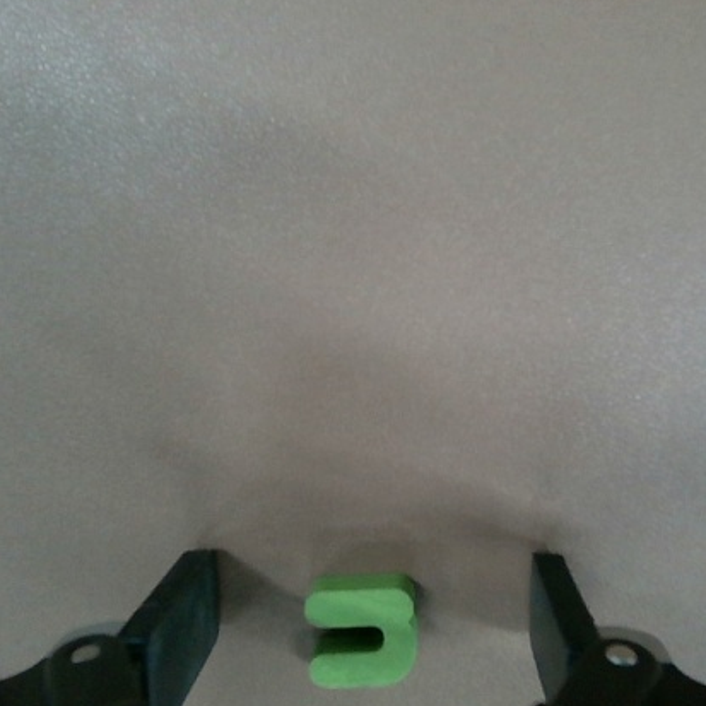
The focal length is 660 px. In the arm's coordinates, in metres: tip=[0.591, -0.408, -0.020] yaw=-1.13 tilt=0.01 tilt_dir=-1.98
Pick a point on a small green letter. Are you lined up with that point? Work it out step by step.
Small green letter: pixel (359, 631)
Going straight down, the gripper lands at: (372, 601)
Gap right in the picture ≈ -0.002 m
Gap up in the picture ≈ 0.000 m
Picture right, in the arm's axes = (cos(yaw), sin(yaw)) = (cos(-1.13), sin(-1.13)) = (0.427, -0.904)
Picture up, in the arm's axes = (-sin(yaw), cos(yaw)) = (0.904, 0.427)
Move = gap right × picture right + gap up × picture up = -0.002 × (0.427, -0.904) + 0.000 × (0.904, 0.427) = (-0.001, 0.002) m
Goal = tip + move = (0.591, -0.408) + (-0.001, 0.002) = (0.590, -0.406) m
Length of the move = √((-0.001)² + 0.002²) = 0.002 m
Lined up (within 0.02 m)? 0.002 < 0.02, so yes
